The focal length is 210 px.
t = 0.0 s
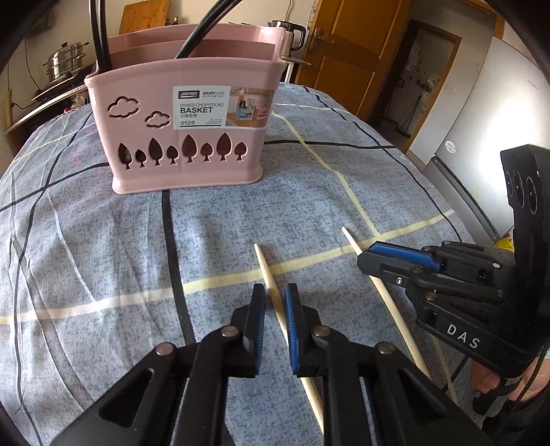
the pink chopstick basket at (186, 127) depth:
0.128m
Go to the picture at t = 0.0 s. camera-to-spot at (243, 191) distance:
0.173m
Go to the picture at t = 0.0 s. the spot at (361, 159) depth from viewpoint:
0.254m
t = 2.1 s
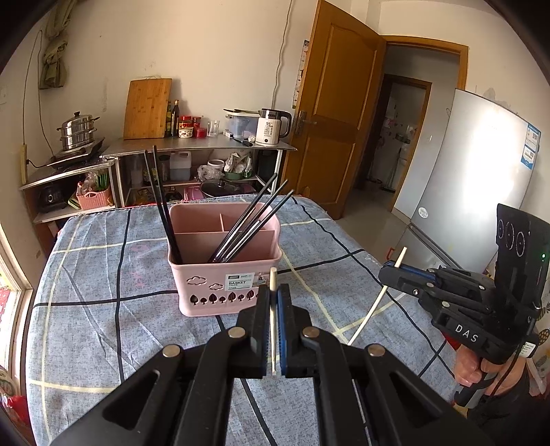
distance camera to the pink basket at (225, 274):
0.258m
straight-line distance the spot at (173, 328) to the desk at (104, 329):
0.117m
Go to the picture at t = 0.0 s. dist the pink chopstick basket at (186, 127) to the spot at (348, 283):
0.161m
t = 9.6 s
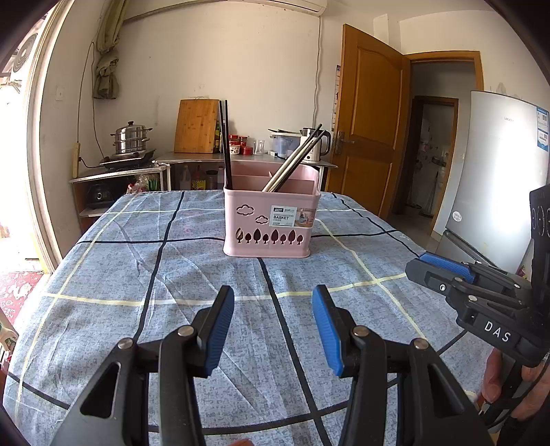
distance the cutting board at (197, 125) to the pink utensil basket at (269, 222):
1.413m
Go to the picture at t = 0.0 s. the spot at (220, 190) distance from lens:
0.168m
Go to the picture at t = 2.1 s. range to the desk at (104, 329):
0.216m
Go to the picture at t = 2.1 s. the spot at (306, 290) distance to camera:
0.365m
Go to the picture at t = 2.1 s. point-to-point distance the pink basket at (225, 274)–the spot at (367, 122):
1.877m
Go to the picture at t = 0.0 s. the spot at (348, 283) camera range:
0.140m
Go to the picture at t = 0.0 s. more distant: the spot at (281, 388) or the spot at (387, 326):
the spot at (387, 326)
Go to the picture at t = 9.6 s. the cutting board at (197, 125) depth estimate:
1.344m
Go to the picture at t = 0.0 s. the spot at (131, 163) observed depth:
0.136m
